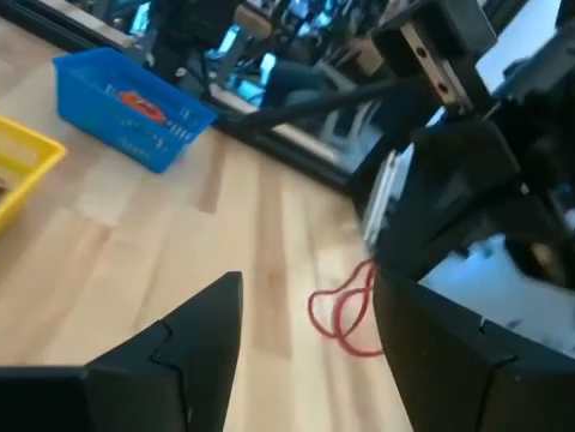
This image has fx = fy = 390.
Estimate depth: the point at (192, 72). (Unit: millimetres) 567 mm
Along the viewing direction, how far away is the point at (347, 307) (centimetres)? 43 cm
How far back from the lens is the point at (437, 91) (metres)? 0.19 m
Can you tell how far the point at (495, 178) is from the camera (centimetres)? 18 cm
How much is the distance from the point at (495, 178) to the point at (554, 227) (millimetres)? 40 mm
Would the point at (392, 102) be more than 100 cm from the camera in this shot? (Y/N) N
